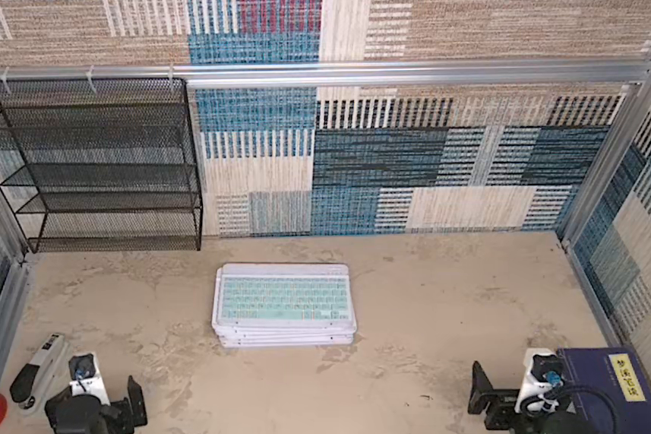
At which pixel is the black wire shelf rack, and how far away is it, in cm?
(80, 164), 112.0 cm
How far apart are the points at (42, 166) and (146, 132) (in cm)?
21.6
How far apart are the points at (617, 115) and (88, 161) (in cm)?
99.1
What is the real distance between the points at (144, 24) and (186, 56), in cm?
8.1
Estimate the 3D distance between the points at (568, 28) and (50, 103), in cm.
87.5
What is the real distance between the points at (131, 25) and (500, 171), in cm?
74.7
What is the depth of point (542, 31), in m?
0.927
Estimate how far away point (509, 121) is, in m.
1.068
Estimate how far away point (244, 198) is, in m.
1.191
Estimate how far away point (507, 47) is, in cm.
94.8
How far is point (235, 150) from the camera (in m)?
1.104
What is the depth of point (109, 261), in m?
1.206
